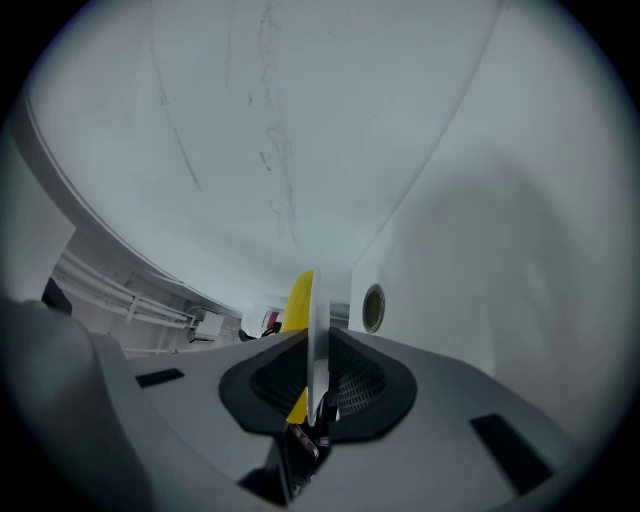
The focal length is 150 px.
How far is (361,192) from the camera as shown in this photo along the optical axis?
0.587 feet

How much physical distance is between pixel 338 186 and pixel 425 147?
10.6 cm

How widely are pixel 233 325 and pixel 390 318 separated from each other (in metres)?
5.703

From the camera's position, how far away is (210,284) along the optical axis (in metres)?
0.906

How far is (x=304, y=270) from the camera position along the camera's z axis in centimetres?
40.6

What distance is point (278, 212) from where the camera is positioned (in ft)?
0.763

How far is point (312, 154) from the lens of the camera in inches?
5.78

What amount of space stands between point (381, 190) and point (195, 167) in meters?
0.268

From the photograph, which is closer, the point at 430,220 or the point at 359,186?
the point at 430,220

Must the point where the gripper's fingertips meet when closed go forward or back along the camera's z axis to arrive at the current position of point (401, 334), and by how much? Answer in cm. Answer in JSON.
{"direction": "forward", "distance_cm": 2.0}

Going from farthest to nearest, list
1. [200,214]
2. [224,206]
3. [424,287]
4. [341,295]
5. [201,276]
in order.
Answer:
1. [201,276]
2. [341,295]
3. [200,214]
4. [224,206]
5. [424,287]

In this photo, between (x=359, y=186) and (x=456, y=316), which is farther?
(x=359, y=186)

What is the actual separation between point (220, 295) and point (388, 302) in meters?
1.597

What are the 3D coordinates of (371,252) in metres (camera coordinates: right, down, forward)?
(0.084, -0.005, 0.255)

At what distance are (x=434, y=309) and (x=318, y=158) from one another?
0.593 feet

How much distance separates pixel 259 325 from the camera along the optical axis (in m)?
1.097

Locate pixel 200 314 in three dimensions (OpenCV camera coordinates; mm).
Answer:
(-2531, 1222, 2506)

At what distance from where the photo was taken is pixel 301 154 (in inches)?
5.83

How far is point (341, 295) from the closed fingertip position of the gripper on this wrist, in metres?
0.451

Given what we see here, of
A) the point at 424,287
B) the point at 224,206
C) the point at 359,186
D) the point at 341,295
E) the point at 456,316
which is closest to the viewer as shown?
the point at 456,316

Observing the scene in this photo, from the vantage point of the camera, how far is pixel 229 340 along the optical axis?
4.165 metres

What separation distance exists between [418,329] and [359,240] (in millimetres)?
178

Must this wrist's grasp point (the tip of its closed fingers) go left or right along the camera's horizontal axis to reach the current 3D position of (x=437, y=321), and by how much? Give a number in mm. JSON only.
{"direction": "right", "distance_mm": 89}

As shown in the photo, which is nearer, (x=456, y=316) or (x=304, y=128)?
(x=456, y=316)

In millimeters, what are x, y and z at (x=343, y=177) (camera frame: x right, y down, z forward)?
(24, -92, 166)

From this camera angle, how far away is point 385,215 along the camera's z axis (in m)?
0.202

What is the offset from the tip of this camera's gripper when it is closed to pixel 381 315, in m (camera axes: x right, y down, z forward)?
(0.080, 0.022, 0.068)
